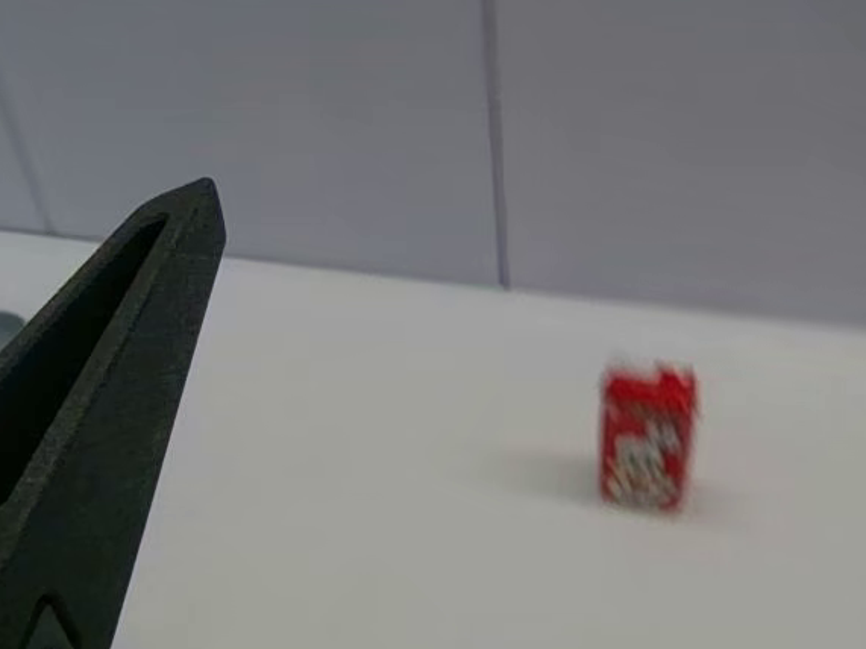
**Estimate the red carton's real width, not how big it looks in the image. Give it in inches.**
The red carton: about 2.0 inches.

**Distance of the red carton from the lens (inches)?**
Estimated at 21.6 inches.

